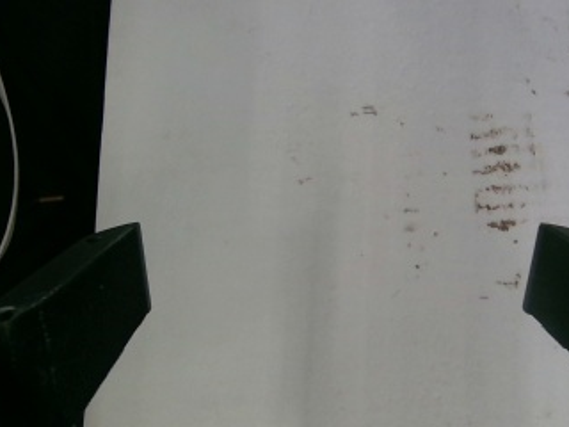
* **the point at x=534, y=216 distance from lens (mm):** 219
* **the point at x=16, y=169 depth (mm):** 317
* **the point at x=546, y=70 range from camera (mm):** 230
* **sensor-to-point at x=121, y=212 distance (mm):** 229
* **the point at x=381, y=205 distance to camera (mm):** 224
